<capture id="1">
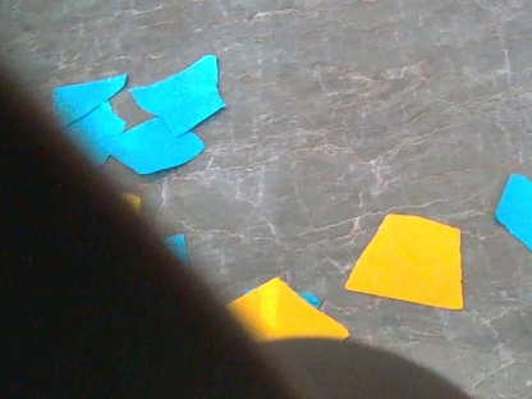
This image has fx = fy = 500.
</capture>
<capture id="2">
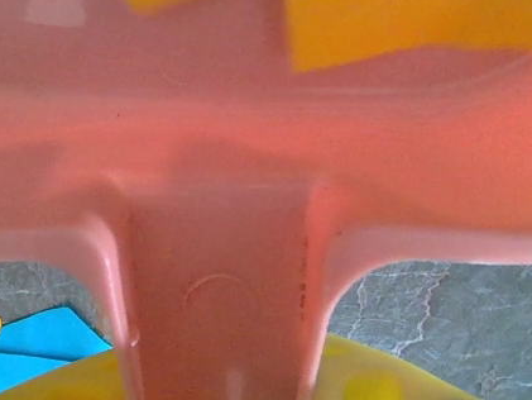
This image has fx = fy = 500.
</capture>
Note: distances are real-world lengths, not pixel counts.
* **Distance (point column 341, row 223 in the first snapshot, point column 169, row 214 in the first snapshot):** 4.6in
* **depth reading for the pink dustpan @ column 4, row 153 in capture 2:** 2.5in
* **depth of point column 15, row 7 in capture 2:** 2.7in
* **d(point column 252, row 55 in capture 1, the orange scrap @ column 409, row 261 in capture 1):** 8.4in
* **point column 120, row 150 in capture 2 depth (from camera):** 2.6in
